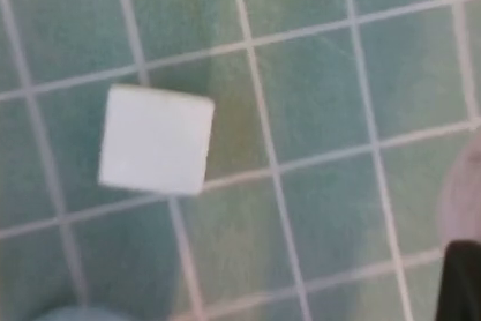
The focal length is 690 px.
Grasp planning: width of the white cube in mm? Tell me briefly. That'd be about 33 mm.
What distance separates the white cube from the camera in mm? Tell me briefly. Roughly 218 mm from the viewpoint.
